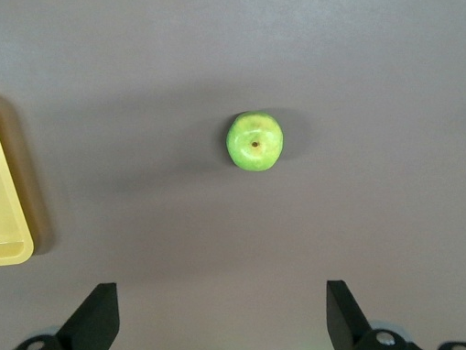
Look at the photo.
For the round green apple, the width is 7.3 cm.
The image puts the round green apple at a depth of 45.4 cm.
